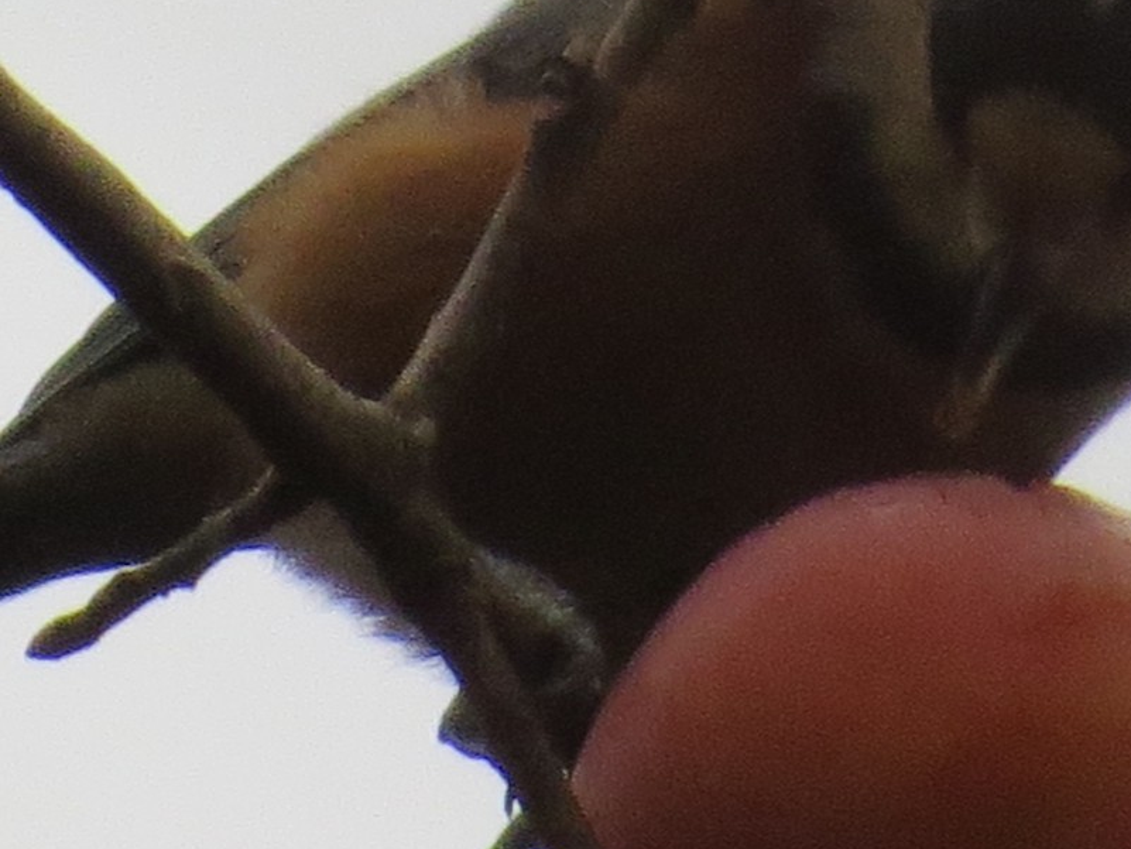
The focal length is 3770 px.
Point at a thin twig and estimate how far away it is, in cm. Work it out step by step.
Location: (167, 567)
Opposite edges: (31, 654), (295, 489)
Span in pixels = √((295 − 31)² + (654 − 489)²) = 311 px
Actual span ≈ 1.7 cm
Distance = focal length × actual span / span in pixels = 3770 × 1.7 / 311 = 20.6 cm
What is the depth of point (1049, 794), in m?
0.20
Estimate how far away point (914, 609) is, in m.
0.21
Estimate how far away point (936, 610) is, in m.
0.21
